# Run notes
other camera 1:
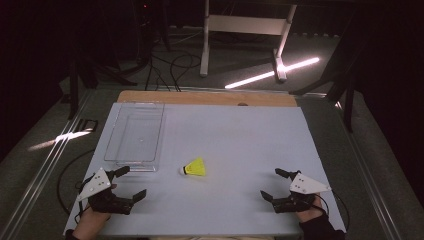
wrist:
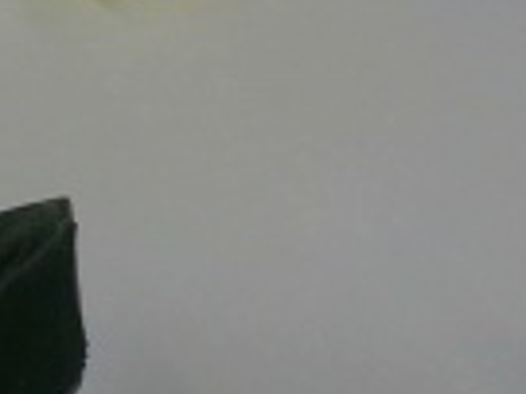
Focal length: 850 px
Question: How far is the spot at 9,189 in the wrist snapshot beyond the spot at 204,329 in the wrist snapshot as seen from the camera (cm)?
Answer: 3.0 centimetres

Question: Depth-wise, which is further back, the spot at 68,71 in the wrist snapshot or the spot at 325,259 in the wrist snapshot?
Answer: the spot at 68,71 in the wrist snapshot

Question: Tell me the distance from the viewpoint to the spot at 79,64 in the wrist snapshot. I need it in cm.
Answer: 25.5 centimetres

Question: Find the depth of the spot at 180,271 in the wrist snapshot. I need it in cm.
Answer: 19.7 centimetres

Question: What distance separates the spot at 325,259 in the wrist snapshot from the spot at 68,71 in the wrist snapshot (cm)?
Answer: 10.1 centimetres

